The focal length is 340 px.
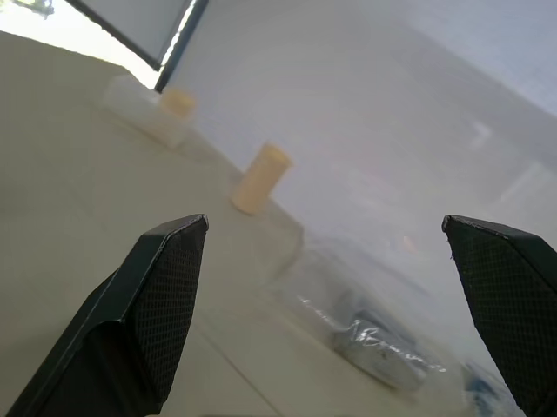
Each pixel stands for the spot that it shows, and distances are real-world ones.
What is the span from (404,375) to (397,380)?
0.011 m

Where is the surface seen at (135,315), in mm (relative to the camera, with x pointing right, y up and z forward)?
(-24, -19, 60)

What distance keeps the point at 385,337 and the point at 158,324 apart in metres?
0.427

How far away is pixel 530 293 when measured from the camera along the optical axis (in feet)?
0.220

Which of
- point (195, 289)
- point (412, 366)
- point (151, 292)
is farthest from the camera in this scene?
point (412, 366)

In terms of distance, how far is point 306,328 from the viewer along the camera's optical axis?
1.382 feet

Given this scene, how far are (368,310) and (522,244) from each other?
42.0cm

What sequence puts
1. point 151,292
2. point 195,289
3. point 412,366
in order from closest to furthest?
point 151,292 < point 195,289 < point 412,366

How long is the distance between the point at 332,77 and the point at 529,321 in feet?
2.850

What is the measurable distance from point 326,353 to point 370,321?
0.072 metres

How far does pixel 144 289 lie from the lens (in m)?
0.064

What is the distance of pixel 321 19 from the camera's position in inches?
33.41

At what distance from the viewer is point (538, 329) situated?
0.065 metres

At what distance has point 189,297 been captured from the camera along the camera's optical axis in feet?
0.281

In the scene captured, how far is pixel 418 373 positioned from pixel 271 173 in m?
0.360

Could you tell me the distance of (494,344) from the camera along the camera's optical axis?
3.12 inches

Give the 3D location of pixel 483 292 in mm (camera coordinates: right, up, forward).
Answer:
(51, -21, 84)

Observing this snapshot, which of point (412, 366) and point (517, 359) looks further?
point (412, 366)

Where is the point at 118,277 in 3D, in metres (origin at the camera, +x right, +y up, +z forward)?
(-0.030, -0.013, 0.066)

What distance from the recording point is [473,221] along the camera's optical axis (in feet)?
0.311

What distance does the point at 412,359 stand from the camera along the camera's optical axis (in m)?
0.422
